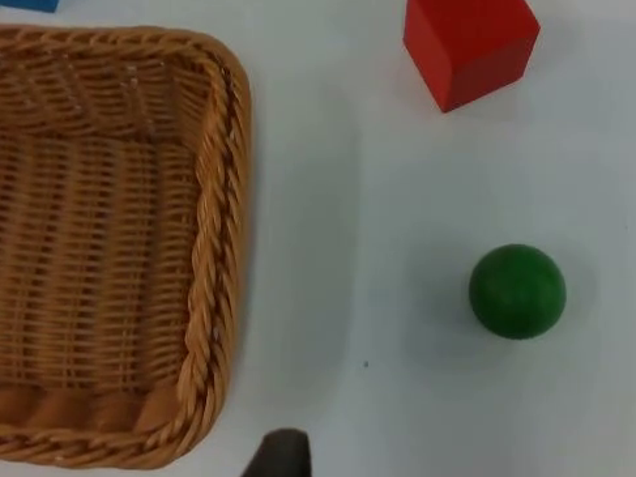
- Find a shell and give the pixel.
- I can't tell, because I don't see any shell.
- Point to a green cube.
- I'd need a view that shows the green cube, and this one doesn't.
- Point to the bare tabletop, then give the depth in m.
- (635, 195), 0.402 metres
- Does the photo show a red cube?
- Yes.
